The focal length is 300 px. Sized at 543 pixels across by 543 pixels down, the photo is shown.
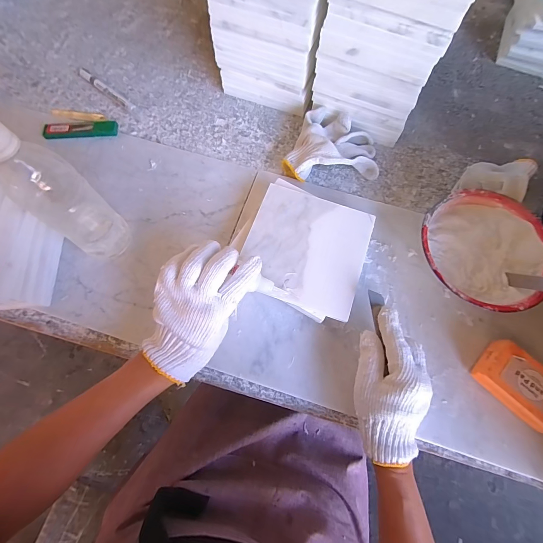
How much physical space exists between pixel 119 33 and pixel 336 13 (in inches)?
18.41

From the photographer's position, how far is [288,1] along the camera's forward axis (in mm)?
372

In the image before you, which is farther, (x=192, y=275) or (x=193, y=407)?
(x=193, y=407)

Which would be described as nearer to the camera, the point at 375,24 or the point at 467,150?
the point at 375,24

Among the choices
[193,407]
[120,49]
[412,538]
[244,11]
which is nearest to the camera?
[412,538]

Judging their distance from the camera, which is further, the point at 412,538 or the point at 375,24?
the point at 375,24

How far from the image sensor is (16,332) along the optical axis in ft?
3.755

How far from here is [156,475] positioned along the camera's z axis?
0.400m

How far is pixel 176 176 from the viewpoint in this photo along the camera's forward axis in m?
0.464

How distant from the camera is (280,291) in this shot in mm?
358

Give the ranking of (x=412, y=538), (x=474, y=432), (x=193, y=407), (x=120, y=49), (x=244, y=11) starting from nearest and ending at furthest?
(x=412, y=538) < (x=474, y=432) < (x=244, y=11) < (x=193, y=407) < (x=120, y=49)

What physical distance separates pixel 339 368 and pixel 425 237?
201 millimetres

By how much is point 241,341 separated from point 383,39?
0.420 metres

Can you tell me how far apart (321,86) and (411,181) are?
0.208 m

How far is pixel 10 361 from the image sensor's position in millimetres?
1123

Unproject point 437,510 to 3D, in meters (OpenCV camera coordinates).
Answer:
(0.536, 0.773, 0.962)

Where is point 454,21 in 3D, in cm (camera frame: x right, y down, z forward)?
(20.5, -28.0, 33.3)

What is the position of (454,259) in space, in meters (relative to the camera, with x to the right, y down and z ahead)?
(0.242, -0.016, 0.393)

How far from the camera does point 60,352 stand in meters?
1.145

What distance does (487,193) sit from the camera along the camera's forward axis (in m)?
0.408

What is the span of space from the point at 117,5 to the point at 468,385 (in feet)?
3.049

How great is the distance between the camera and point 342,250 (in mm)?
384

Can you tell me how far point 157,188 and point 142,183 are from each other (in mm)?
26
